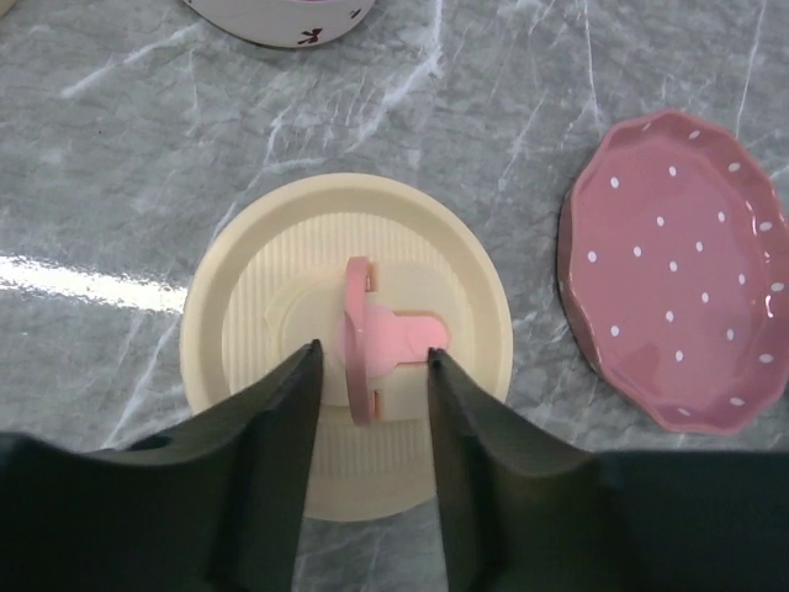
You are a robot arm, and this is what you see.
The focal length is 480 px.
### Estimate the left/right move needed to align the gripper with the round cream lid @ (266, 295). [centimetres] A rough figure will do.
Probably 4 cm to the left.

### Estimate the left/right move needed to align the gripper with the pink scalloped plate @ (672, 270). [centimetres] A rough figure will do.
Probably 18 cm to the right.

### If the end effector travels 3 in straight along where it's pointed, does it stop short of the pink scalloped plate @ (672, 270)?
yes

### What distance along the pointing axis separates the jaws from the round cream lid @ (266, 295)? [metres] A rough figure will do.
It's 0.02 m.

